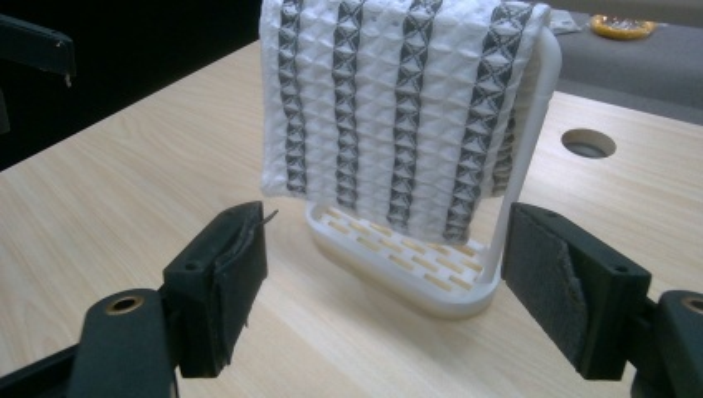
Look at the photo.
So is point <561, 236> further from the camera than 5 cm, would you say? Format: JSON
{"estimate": true}
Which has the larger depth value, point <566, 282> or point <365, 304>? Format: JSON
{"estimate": "point <365, 304>"}
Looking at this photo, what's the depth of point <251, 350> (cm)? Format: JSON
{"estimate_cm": 25.7}
